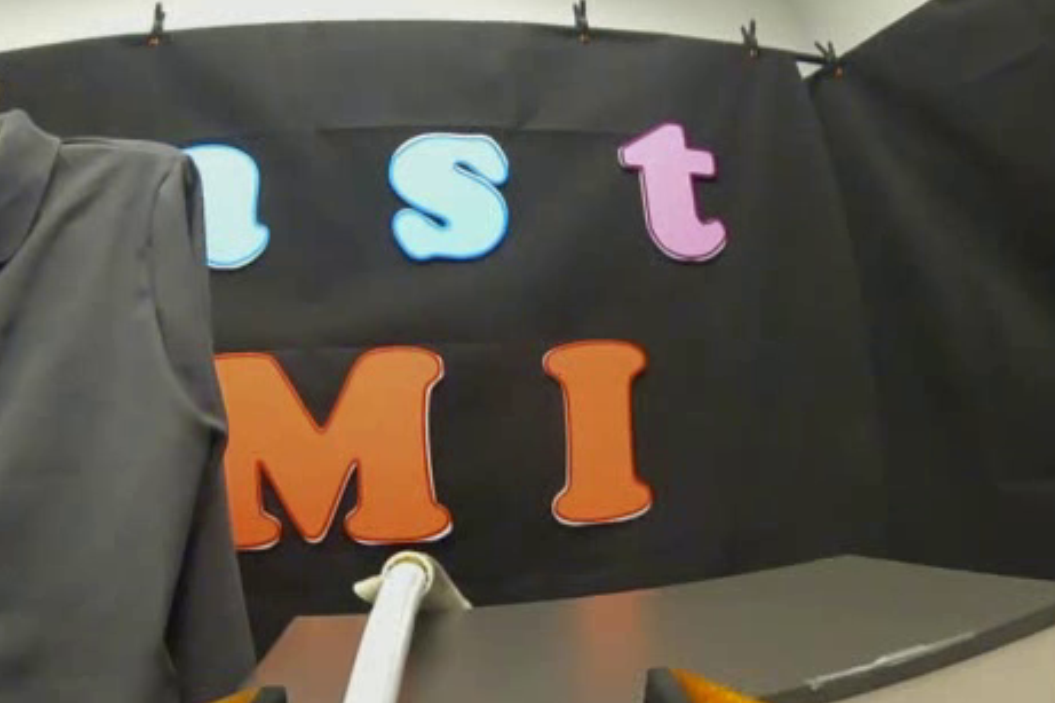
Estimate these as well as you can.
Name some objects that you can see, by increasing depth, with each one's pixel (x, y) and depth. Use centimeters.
- orange letter: [376, 433]; 110.5 cm
- light blue letter: [236, 237]; 111.1 cm
- orange letter: [593, 378]; 117.4 cm
- light blue letter: [449, 182]; 118.2 cm
- pink letter: [667, 168]; 125.4 cm

